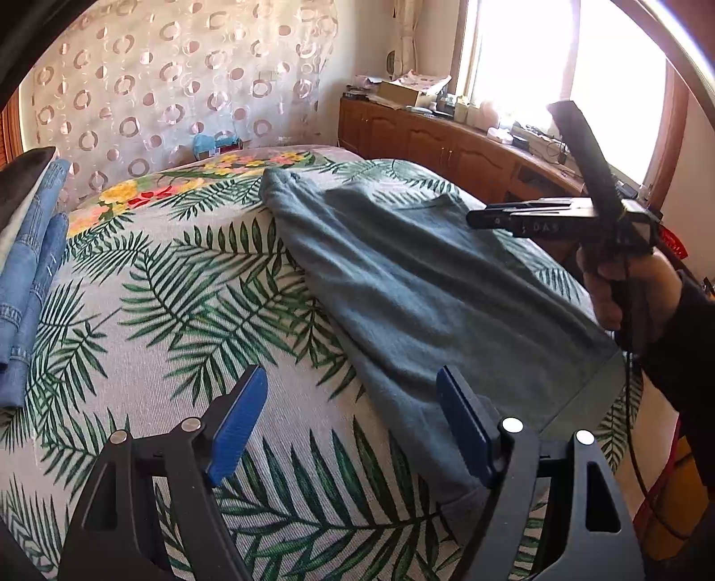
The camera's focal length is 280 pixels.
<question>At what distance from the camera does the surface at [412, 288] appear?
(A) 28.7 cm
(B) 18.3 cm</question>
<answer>B</answer>
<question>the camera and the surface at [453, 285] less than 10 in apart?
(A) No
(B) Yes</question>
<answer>B</answer>
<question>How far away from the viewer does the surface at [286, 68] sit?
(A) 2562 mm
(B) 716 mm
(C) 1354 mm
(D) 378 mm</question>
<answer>C</answer>
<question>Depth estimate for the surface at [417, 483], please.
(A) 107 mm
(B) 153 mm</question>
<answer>A</answer>
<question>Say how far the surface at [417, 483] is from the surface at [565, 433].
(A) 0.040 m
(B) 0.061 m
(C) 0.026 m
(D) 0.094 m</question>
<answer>D</answer>
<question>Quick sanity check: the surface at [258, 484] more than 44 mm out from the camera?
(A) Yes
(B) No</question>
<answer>A</answer>
